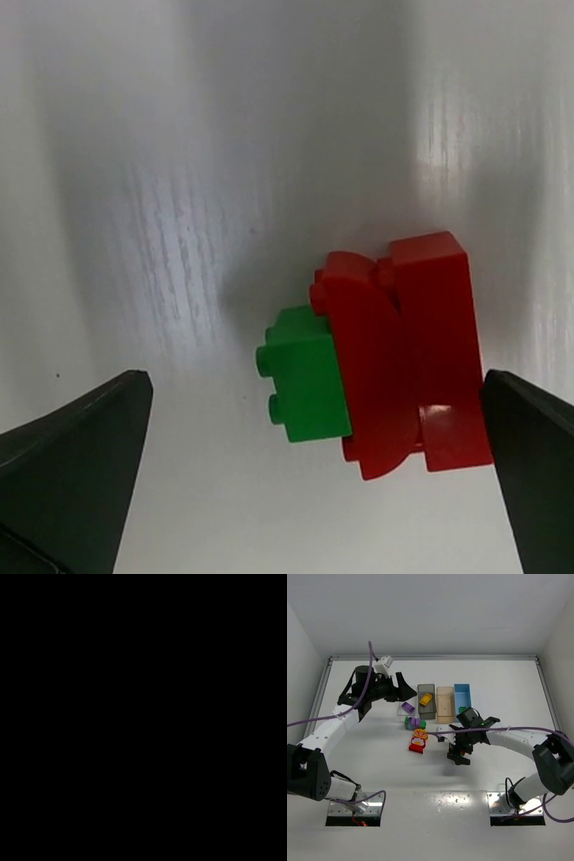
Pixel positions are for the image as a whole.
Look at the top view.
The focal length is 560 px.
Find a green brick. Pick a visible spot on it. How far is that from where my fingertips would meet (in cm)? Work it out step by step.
Where the fingertips would meet: pixel (314, 386), depth ≈ 14.9 cm
Green brick: pixel (308, 380), depth ≈ 15.6 cm
Ahead = object depth − fingertip depth = 15.6 − 14.9 = 0.7 cm
Right of the fingertips ≈ -0.2 cm
Down from the fingertips ≈ 0.0 cm
Distance = √(ahead² + right² + down²) = √(0.7² + (-0.2)² + 0.0²) = 0.7 cm
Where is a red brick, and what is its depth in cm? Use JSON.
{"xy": [414, 341], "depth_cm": 15.0}
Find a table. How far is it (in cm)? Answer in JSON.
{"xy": [146, 171], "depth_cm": 17.1}
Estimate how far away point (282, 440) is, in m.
0.197
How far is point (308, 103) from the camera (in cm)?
16.2
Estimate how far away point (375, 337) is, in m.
0.150
